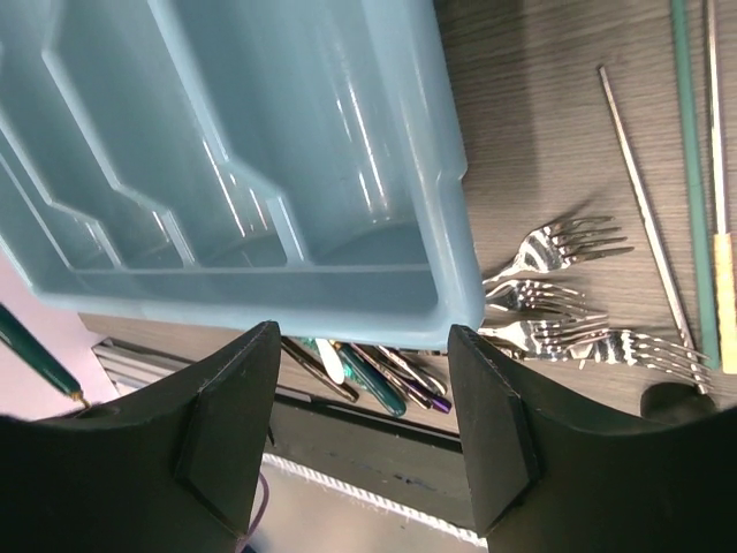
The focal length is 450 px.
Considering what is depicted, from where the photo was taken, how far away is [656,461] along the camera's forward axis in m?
0.046

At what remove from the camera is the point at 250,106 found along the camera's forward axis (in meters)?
0.250

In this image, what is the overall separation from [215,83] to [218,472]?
206mm

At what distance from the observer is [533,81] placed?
8.56 inches

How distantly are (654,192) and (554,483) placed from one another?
0.199m

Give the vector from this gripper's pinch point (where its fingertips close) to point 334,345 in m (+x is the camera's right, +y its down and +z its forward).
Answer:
(-0.027, 0.039, 0.226)

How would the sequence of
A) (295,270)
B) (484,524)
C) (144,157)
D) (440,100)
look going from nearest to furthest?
(484,524)
(440,100)
(295,270)
(144,157)

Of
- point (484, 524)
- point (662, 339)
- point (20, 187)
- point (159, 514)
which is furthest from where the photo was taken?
point (20, 187)

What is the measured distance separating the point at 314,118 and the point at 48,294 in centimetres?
37.3

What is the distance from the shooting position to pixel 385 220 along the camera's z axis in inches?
11.31

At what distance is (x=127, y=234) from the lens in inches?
16.48

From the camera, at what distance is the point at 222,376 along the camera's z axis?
9.5 cm

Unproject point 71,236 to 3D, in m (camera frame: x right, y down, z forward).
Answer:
(-0.316, -0.042, 0.473)

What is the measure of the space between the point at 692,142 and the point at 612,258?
0.068m

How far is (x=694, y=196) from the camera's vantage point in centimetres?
20.3

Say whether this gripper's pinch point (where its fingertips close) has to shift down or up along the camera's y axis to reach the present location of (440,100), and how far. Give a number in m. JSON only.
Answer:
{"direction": "up", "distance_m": 0.079}

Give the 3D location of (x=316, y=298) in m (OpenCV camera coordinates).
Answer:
(-0.031, 0.013, 0.259)

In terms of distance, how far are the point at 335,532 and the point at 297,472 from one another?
4.43 inches

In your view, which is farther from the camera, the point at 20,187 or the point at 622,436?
the point at 20,187

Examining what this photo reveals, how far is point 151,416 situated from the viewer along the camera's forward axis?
7.1 centimetres

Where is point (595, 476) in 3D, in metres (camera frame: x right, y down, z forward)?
(0.027, 0.024, 0.053)

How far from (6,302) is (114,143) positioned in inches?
20.62

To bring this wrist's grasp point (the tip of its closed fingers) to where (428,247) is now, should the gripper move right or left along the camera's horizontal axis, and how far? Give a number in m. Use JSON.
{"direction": "right", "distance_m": 0.027}

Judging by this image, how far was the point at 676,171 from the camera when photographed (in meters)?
0.205

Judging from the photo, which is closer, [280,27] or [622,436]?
[622,436]

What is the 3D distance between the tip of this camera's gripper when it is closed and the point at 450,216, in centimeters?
5.7
